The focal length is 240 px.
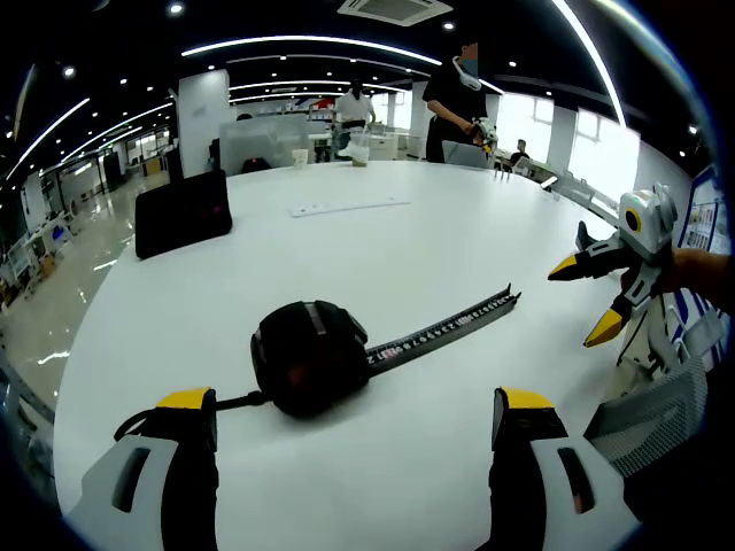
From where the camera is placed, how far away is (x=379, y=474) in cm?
14.3

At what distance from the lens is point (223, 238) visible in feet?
1.396

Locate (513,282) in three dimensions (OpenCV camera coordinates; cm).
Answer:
(25.4, 0.5, 34.6)

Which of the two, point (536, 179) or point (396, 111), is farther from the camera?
point (396, 111)

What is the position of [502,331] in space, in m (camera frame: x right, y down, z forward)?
(0.177, 0.064, 0.262)

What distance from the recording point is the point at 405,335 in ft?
0.848

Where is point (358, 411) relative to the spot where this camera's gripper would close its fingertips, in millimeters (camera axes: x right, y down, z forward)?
(-5, 56, 74)

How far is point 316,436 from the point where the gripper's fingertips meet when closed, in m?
0.097

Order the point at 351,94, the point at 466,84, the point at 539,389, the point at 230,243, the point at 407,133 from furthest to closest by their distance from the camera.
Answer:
the point at 407,133
the point at 351,94
the point at 466,84
the point at 230,243
the point at 539,389

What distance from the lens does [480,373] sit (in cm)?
21.7

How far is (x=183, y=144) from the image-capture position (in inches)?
121.96

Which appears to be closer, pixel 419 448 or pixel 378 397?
pixel 419 448

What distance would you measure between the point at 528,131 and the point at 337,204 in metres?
5.612

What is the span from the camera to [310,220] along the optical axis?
489 mm

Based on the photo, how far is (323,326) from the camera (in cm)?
15.2

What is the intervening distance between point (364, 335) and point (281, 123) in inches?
45.86

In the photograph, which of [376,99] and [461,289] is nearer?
[461,289]

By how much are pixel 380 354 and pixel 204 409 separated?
0.174 meters

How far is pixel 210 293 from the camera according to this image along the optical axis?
0.975 ft

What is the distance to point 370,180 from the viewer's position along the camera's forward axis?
77.5 centimetres

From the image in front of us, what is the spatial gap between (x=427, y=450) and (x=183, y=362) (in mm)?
261

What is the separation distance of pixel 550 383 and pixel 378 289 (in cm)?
25.3

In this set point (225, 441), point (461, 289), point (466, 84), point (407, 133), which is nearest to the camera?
point (225, 441)

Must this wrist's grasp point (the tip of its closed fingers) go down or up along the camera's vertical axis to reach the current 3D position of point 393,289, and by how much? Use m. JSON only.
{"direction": "up", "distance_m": 0.045}

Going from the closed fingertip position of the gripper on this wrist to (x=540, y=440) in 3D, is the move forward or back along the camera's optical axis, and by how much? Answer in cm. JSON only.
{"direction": "back", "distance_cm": 6.5}

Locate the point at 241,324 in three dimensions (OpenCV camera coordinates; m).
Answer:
(-0.140, 0.052, 0.258)

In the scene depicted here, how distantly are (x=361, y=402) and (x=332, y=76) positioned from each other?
24.051 ft
